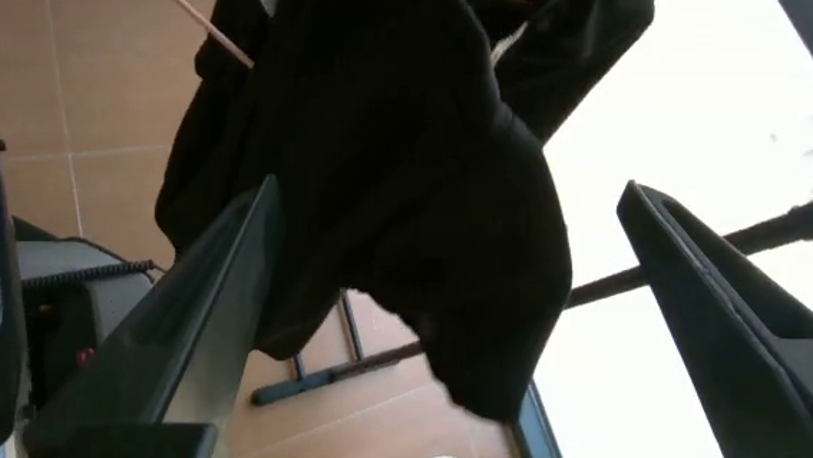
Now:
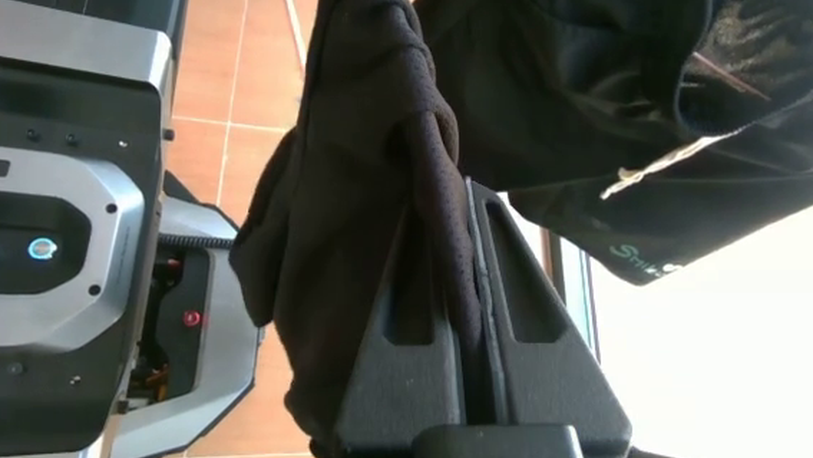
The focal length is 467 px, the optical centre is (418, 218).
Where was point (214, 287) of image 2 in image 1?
[100, 319]
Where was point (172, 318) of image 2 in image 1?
[61, 366]
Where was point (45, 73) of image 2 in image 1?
out of view
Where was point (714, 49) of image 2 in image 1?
out of view
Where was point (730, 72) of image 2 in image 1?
out of view
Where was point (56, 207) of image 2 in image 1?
out of view
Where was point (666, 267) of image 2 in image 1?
hidden
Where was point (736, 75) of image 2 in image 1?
out of view
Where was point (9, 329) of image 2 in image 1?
out of view
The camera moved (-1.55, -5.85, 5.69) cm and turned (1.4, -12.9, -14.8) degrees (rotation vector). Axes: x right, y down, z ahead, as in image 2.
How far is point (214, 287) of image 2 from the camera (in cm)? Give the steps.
Same point in image 1: (100, 319)
Lens distortion: small
Corrected for the turn = (100, 319) rotated by (-1.4, 12.9, 14.8) degrees = (220, 256)
Shift in y = 256 − 287 = -31 px
Pixels from centre = 256 − 218 = 38 px
Depth = (focal length × move down − pixels from centre × move ahead) / shift = (467 × (-5.85) − 38 × 5.69) / (-31) = (-2731.95 − 216.22) / (-31) = -2948.17 / (-31) = 95.1 cm
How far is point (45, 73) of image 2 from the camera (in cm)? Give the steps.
Same point in image 1: out of view, so can't triangulate
Estimated depth ≈ 38.8 cm
